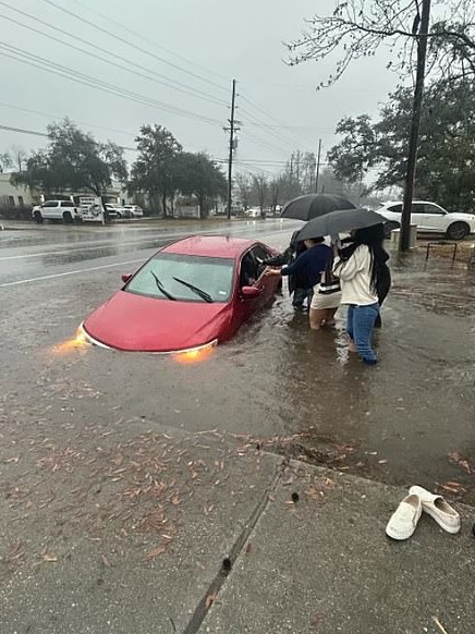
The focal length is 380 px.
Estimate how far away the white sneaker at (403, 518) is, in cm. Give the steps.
Edge pixels: (414, 494), (395, 541)
Physical size across the view ≈ 26.9 cm
Size in the image = √((414 - 395)² + (541 - 494)²) = 51 px
Depth = focal length · physical size / size in the image = 380 · 26.9 / 51 = 200.4 cm
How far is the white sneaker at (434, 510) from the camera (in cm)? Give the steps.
Edge pixels: (411, 486), (460, 530)
Physical size across the view ≈ 35.9 cm
Size in the image = √((460 - 411)² + (530 - 486)²) = 66 px
Depth = focal length · physical size / size in the image = 380 · 35.9 / 66 = 206.7 cm
